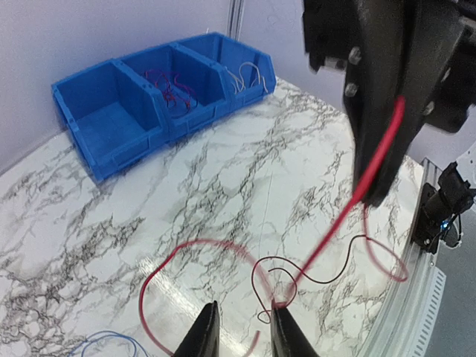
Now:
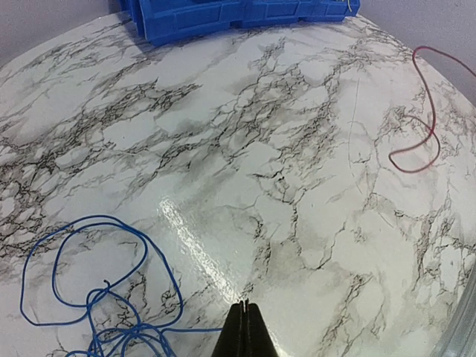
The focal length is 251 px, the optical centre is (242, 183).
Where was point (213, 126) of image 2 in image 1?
[158, 255]
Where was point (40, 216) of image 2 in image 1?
[61, 333]
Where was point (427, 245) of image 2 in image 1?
[328, 309]
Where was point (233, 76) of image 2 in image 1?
[167, 204]
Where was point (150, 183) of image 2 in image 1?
[127, 304]
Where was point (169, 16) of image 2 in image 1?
[109, 160]
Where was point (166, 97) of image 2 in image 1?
[122, 233]
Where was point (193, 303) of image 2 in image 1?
out of view
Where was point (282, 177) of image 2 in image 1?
[210, 286]
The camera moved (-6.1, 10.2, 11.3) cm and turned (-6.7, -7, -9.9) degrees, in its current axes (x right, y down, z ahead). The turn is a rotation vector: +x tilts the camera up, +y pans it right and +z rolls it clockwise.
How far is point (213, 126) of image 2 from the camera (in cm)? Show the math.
Same point in image 1: (158, 255)
Lens distortion: too large to triangulate
Estimated depth ≈ 24.9 cm
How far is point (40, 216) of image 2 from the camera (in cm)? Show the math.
Same point in image 1: (61, 333)
Lens distortion: too large to triangulate
Estimated depth ≈ 17.7 cm
